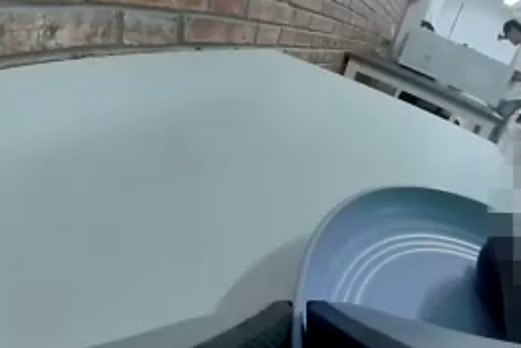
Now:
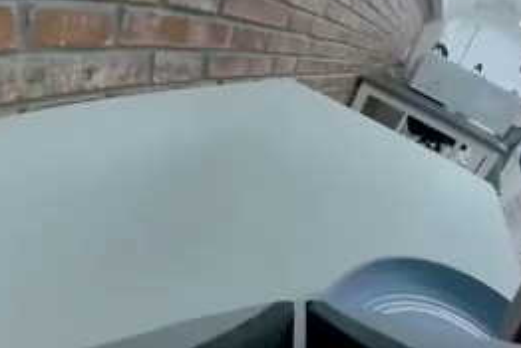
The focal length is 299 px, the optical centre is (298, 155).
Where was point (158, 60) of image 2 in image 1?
[127, 19]
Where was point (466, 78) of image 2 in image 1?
[455, 51]
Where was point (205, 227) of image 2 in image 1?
[174, 170]
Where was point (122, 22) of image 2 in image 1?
out of view
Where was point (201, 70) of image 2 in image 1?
[176, 33]
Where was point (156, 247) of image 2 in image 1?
[111, 190]
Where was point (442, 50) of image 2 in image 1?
[428, 27]
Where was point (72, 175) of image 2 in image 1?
[23, 124]
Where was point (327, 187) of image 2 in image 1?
[318, 137]
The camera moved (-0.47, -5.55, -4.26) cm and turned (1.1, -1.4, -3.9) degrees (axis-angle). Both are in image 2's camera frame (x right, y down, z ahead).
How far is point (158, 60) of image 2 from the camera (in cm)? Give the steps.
In image 1: (127, 19)
Lens distortion: too large to triangulate
Depth ~ 42.4 cm
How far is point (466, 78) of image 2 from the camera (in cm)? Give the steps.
In image 1: (455, 51)
Lens distortion: too large to triangulate
Depth ~ 159.8 cm
